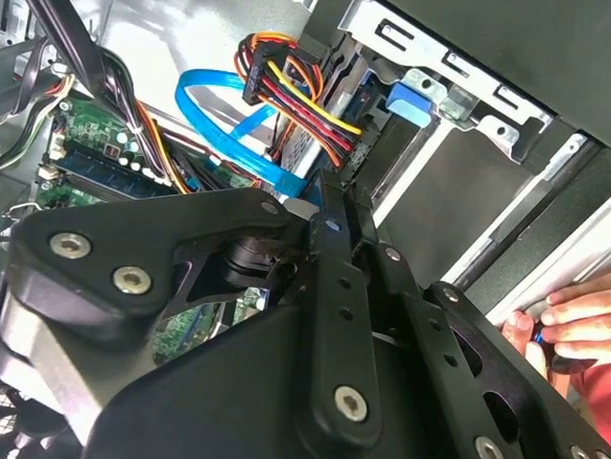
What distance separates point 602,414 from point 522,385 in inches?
25.91

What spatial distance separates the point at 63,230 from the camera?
7.3cm

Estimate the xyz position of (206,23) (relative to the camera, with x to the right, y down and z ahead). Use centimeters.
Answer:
(-6.8, -14.1, 27.9)

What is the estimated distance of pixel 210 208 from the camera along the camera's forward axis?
0.101 m

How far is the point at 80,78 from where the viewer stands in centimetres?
19.0

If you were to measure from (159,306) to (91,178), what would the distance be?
26.0 cm

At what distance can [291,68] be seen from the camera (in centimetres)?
19.1

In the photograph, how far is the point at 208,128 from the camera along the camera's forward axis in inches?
6.49

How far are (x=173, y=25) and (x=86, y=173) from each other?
0.393ft

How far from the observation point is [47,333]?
0.068 metres

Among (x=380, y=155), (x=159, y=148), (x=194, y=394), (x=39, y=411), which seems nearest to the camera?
(x=194, y=394)

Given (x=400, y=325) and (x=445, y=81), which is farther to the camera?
(x=445, y=81)

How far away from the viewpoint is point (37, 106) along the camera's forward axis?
0.286 metres

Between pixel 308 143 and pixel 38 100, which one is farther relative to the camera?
pixel 38 100

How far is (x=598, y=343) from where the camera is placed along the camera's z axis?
1.216ft

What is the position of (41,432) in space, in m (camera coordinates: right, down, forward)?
(-0.204, 0.157, 0.322)

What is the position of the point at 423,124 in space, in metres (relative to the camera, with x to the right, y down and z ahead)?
(0.043, -0.038, 0.151)

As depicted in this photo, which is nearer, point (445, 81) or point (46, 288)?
point (46, 288)

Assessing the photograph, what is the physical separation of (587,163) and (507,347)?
0.084 m

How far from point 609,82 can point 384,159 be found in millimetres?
79

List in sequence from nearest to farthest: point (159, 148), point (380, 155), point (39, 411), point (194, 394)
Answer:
point (194, 394), point (380, 155), point (159, 148), point (39, 411)

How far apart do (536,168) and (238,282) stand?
0.117m

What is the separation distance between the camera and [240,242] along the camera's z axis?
4.29 inches
